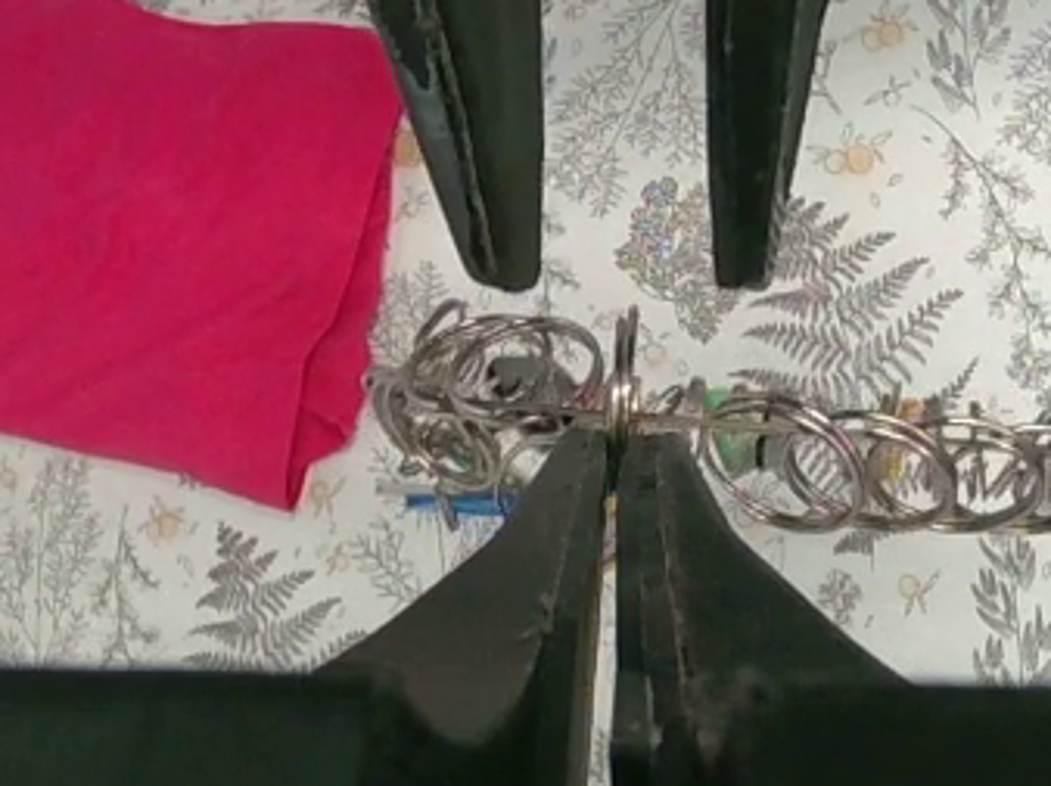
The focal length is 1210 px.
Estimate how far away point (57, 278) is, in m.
0.585
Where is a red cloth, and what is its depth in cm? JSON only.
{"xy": [107, 240], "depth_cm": 58.0}
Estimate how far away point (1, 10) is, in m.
0.621
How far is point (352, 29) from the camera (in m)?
0.578
